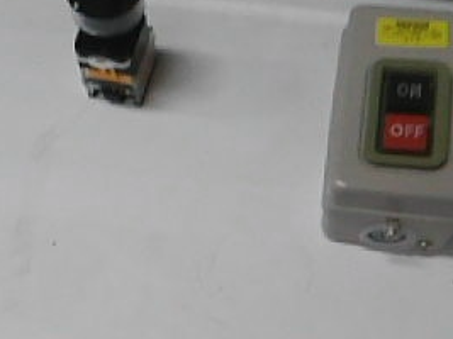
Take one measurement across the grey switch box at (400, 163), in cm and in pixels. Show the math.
Actual span ≈ 10.6 cm
Opposite edges: (393, 251), (413, 10)
Apparent span = √((413 - 393)² + (251 - 10)²) = 242 px
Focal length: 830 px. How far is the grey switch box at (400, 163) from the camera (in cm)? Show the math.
Distance from the camera = focal length · actual span / apparent span = 830 · 10.6 / 242 = 36.4 cm
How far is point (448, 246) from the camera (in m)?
0.38
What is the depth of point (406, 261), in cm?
37.4
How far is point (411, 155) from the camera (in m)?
0.34
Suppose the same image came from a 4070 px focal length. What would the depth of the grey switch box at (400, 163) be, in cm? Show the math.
Distance from the camera = focal length · actual span / apparent span = 4070 · 10.6 / 242 = 178.3 cm
